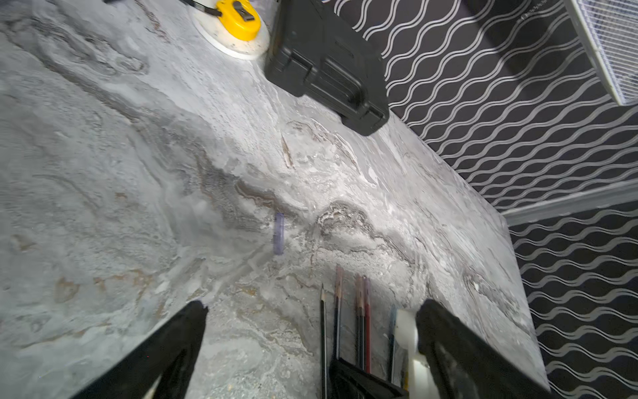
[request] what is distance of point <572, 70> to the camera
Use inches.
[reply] Roughly 17.9 inches.
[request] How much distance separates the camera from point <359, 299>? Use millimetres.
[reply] 304 millimetres or so.
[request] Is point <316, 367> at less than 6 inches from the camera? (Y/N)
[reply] N
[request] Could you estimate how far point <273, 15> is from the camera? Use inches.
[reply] Maybe 16.2 inches.
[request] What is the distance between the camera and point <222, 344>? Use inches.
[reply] Roughly 7.9 inches from the viewpoint.
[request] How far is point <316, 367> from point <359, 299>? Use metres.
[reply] The distance is about 0.096 metres.
